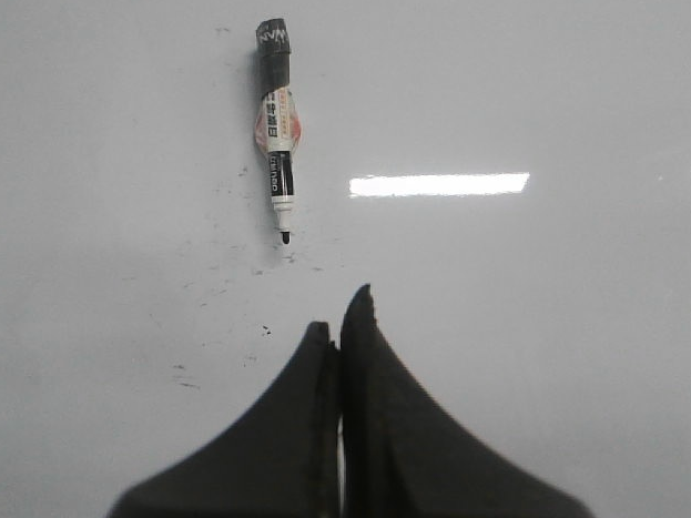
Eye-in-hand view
How far into the scene is the surface at (504, 344), counting from the camera? Answer in centimeters. A rough figure will do.
Answer: That's 38 cm.
How far into the scene is the surface at (484, 93), counting from the camera? Answer in centimeters. A rough figure will do.
Answer: That's 36 cm.
How far into the scene is the surface at (428, 423), counting from the camera? Answer in centimeters. A rough figure will do.
Answer: That's 8 cm.
How far into the scene is the surface at (564, 219), counting from the camera? Answer in centimeters. A rough figure will do.
Answer: That's 37 cm.
